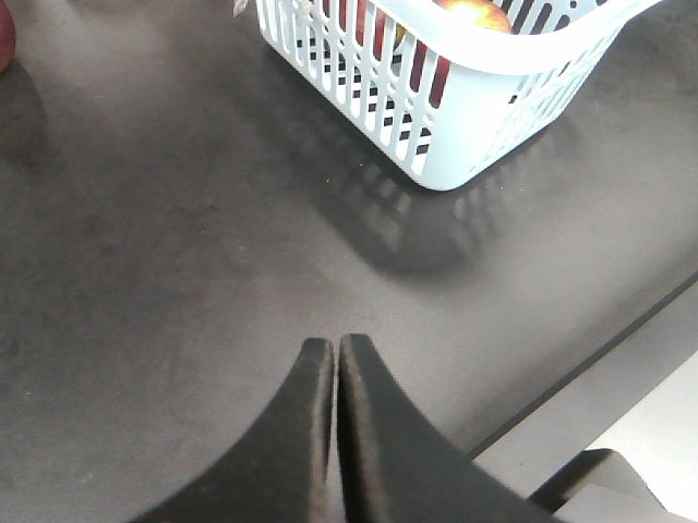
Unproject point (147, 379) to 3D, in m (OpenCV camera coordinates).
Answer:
(-0.108, 0.081, 0.312)

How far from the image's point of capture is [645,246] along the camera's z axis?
377 millimetres

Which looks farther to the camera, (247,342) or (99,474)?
(247,342)

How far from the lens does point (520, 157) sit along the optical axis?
414 millimetres

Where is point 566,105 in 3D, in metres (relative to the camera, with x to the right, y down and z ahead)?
(0.183, -0.107, 0.424)

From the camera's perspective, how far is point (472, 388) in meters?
0.320

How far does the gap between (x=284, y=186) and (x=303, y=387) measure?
306mm

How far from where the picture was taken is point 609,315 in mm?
349

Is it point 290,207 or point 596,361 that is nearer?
point 596,361

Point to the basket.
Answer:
(458,99)

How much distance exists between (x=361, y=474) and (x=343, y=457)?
30mm

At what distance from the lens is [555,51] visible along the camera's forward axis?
0.859ft

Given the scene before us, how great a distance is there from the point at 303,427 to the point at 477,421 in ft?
0.850

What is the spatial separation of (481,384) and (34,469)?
0.252 metres

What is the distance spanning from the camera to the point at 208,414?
0.999ft

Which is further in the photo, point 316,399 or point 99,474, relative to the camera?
point 99,474

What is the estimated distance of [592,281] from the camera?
1.185 feet

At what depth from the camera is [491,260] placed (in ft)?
1.198
